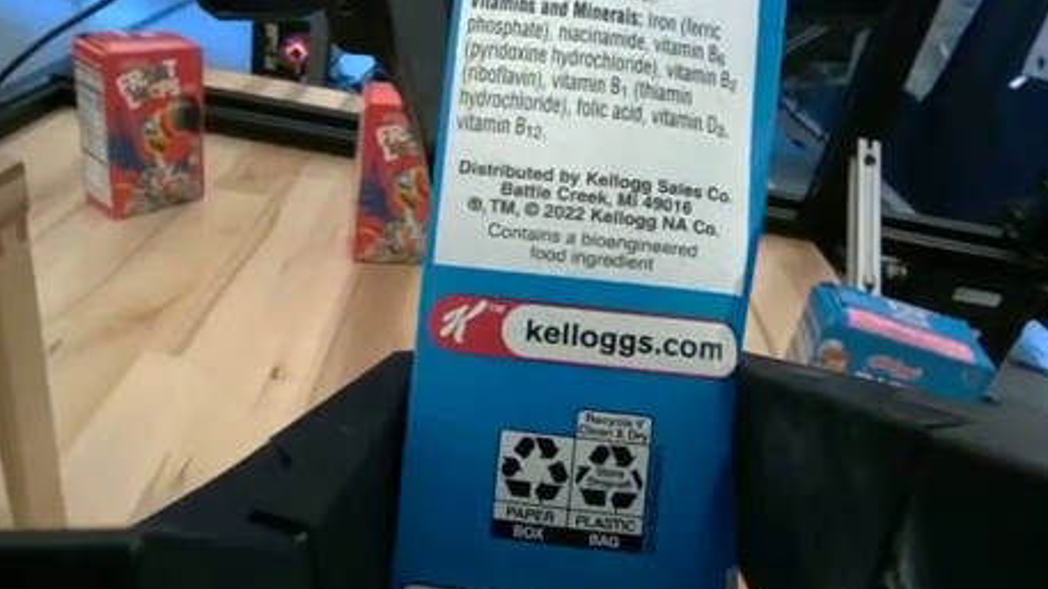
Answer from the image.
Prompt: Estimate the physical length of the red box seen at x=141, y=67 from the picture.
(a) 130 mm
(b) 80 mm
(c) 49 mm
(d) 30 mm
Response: (a) 130 mm

